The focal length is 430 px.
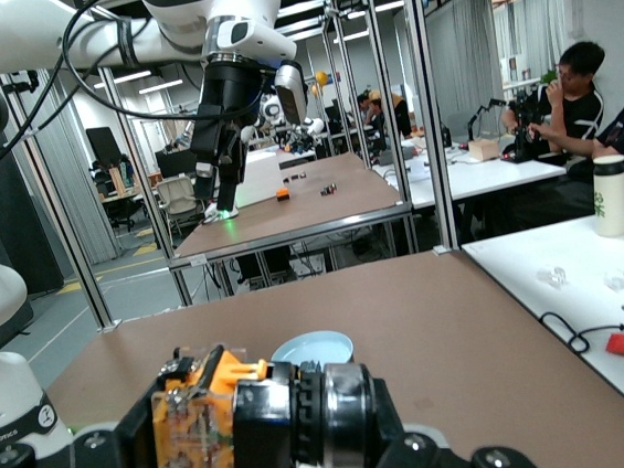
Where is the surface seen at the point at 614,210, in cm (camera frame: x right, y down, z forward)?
(81.6, -6.4, 116.6)

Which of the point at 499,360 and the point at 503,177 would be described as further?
the point at 503,177

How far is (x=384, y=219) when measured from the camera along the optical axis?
6.582 feet

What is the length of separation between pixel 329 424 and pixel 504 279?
108.0cm

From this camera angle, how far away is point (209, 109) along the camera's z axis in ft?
1.623

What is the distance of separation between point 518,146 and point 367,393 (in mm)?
2559

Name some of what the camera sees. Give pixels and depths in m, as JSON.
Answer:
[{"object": "switch", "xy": [205, 423], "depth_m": 0.122}]

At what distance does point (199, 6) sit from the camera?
1.647 ft

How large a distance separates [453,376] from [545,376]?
14.9 centimetres

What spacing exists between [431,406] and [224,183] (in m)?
0.509

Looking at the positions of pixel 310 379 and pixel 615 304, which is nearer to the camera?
pixel 310 379

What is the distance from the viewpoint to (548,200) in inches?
82.24

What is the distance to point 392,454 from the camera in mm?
107

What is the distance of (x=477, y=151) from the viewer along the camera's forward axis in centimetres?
259.6

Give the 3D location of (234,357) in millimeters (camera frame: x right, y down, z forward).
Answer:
(-26, 41, 140)

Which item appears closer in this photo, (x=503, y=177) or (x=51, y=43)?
(x=51, y=43)

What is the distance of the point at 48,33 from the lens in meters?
0.547

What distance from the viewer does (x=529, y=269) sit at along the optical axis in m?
1.110
